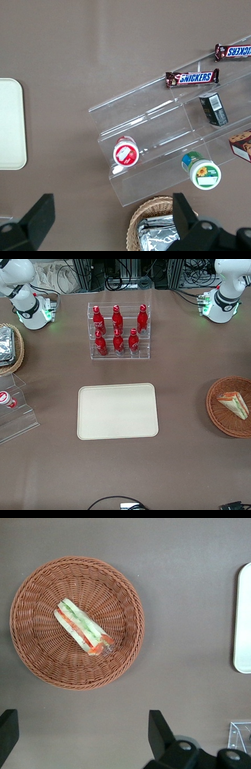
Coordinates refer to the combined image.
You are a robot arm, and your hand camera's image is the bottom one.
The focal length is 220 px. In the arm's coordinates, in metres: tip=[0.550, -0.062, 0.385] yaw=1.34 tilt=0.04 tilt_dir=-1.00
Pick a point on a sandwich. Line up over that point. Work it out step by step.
Sandwich: at (83, 628)
Going straight down, the gripper lands at: (97, 644)
Gap right in the image ≈ -0.029 m
Gap up in the image ≈ 0.026 m
Image right, in the arm's axes = (cos(yaw), sin(yaw)) = (cos(1.34), sin(1.34)) = (0.229, 0.973)
Image up, in the arm's axes = (-sin(yaw), cos(yaw)) = (-0.973, 0.229)
Move = gap right × image right + gap up × image up = -0.029 × (0.229, 0.973) + 0.026 × (-0.973, 0.229) = (-0.032, -0.022) m
New position = tip + move = (0.550, -0.062) + (-0.032, -0.022) = (0.518, -0.084) m
Distance to move = √((-0.032)² + (-0.022)²) = 0.039 m
Lined up already (within 0.02 m)? 0.039 ≥ 0.02, so no
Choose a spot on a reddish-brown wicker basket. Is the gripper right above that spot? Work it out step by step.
Reddish-brown wicker basket: at (25, 633)
Going straight down, the gripper lands at: (97, 644)
Gap right in the image ≈ -0.169 m
Gap up in the image ≈ 0.007 m
Image right, in the arm's axes = (cos(yaw), sin(yaw)) = (cos(1.34), sin(1.34)) = (0.229, 0.973)
Image up, in the arm's axes = (-sin(yaw), cos(yaw)) = (-0.973, 0.229)
Move = gap right × image right + gap up × image up = -0.169 × (0.229, 0.973) + 0.007 × (-0.973, 0.229) = (-0.046, -0.163) m
New position = tip + move = (0.550, -0.062) + (-0.046, -0.163) = (0.504, -0.225) m
Distance to move = √((-0.046)² + (-0.163)²) = 0.169 m
Lined up (within 0.02 m)? 0.169 ≥ 0.02, so no
